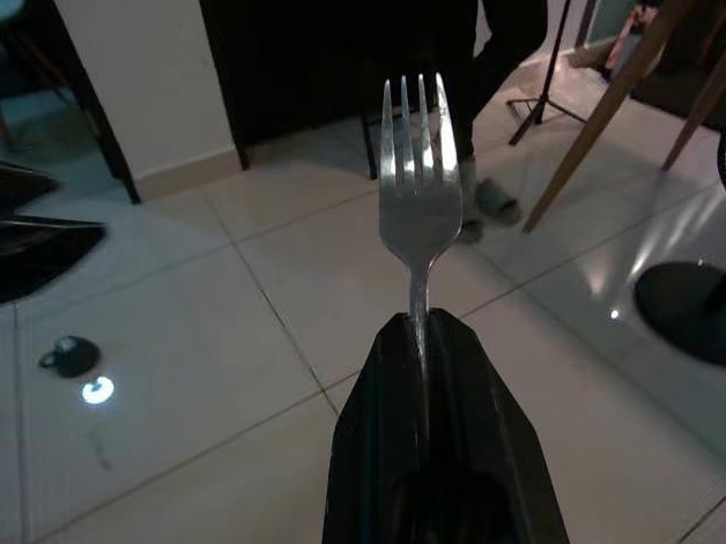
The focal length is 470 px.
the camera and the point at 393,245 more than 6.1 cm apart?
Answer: yes
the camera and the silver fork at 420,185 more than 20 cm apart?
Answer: no
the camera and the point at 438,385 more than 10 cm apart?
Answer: no
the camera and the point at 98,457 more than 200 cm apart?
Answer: no
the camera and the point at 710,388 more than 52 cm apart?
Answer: yes
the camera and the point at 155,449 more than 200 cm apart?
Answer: no
